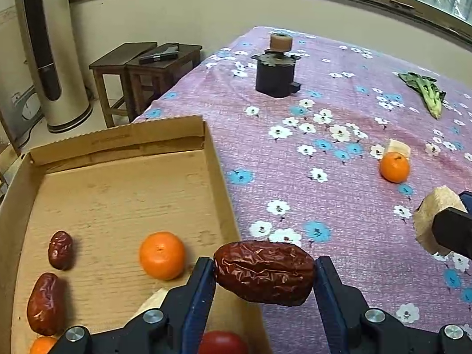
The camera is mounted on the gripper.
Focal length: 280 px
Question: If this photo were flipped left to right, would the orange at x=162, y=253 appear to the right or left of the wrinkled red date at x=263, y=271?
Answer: right

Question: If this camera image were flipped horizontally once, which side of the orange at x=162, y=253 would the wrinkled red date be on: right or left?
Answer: left

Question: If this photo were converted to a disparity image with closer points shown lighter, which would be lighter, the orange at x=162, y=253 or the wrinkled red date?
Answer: the wrinkled red date

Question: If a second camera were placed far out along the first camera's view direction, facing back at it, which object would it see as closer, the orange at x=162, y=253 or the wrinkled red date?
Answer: the orange

